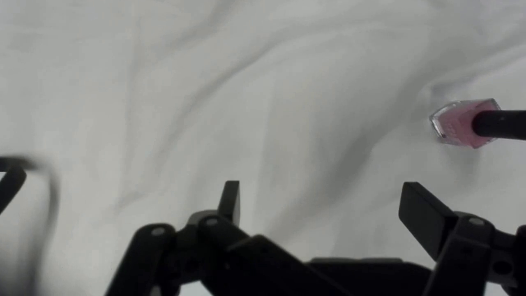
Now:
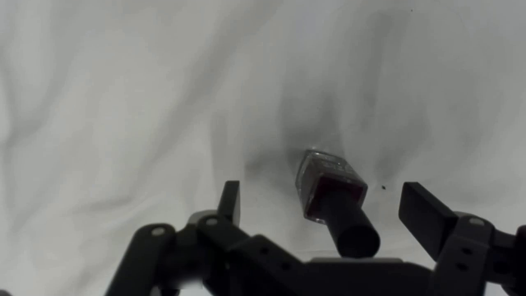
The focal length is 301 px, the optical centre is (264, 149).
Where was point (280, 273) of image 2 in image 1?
on the gripper
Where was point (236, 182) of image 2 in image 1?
on the gripper
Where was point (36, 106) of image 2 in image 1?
hidden
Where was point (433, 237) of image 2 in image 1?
on the gripper
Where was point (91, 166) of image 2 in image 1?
hidden
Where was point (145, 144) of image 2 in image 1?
hidden
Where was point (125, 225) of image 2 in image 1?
out of view
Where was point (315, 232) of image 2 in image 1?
out of view
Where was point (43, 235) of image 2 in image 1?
out of view
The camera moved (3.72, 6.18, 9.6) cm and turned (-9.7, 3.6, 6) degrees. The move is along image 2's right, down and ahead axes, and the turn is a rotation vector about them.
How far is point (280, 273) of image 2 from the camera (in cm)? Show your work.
Match in image 1: it moves with the camera, so can't triangulate
Depth ~ 8.1 cm
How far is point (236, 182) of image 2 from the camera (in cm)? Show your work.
Match in image 1: it moves with the camera, so can't triangulate
Depth ~ 15.3 cm
